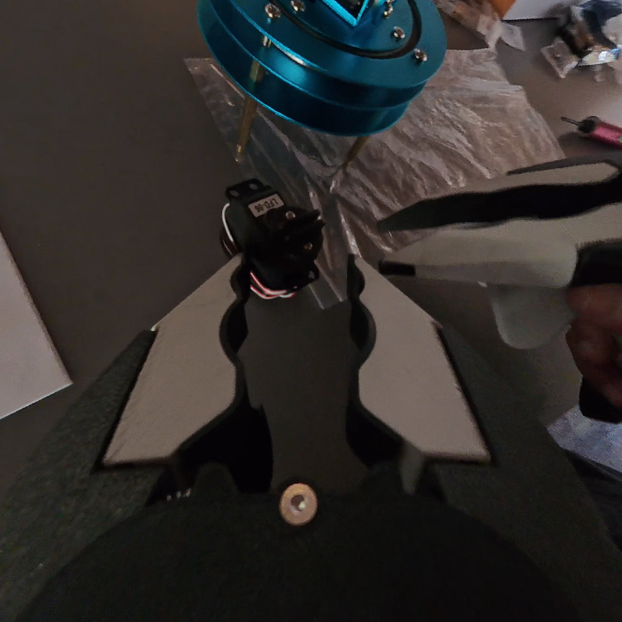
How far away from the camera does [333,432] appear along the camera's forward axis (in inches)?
6.44

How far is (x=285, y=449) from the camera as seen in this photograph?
15.4 cm

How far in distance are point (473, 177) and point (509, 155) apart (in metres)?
0.060

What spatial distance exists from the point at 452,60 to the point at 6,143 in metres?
0.346

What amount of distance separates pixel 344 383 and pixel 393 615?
12.9 cm

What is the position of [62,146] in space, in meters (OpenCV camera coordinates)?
(-0.120, -0.080, 0.152)

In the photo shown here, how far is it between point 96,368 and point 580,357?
8.43 inches

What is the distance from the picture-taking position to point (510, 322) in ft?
0.460

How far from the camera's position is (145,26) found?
18.7 centimetres

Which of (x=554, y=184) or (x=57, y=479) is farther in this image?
(x=554, y=184)

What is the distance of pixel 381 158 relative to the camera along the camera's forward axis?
0.745 feet

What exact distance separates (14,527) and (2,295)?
114 mm

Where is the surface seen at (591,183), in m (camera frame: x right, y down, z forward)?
(0.115, -0.053, 0.136)

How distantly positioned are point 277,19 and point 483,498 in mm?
162

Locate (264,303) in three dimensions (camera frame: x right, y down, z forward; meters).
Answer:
(-0.024, -0.004, 0.168)

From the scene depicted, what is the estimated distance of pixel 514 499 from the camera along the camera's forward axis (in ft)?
0.194

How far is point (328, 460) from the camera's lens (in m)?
0.159

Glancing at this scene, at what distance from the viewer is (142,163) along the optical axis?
164mm

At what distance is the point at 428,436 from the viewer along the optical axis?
68 mm
